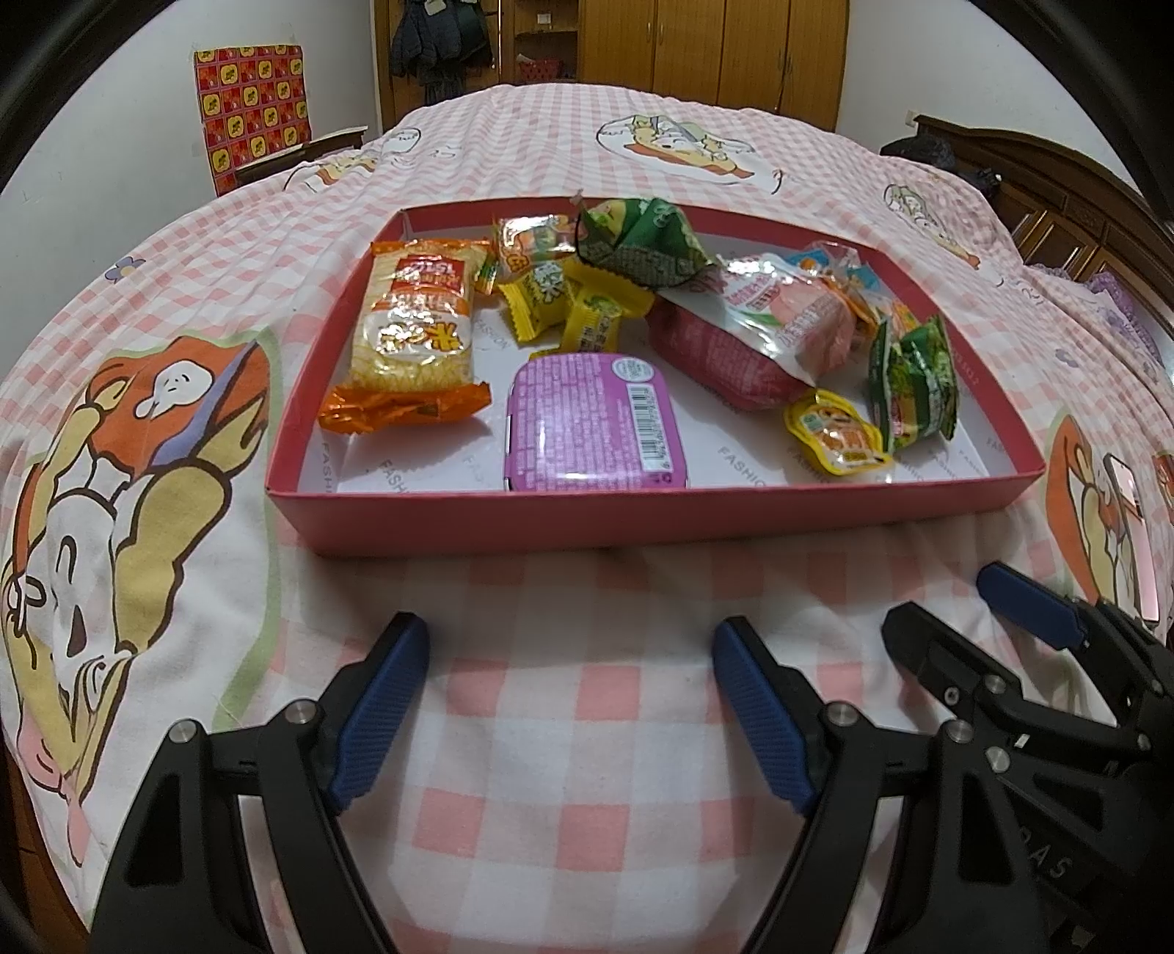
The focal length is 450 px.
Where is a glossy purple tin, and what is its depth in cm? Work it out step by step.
Position in the image: (595, 423)
Opposite edges: (508, 425), (675, 419)
Size in the image = sqrt((675 - 508)^2 + (425 - 419)^2) = 167 px
Actual size ≈ 4.6 cm
Depth = focal length * actual size / size in the image = 450 * 4.6 / 167 = 12.4 cm
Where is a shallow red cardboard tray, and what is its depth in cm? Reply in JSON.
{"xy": [646, 507], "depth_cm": 9.8}
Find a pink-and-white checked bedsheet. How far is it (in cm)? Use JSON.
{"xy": [588, 770], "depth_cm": 9.2}
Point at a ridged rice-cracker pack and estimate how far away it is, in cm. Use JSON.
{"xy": [413, 325], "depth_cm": 12.8}
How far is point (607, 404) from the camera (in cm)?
12.2
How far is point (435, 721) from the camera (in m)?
0.10
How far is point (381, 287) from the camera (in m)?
0.13
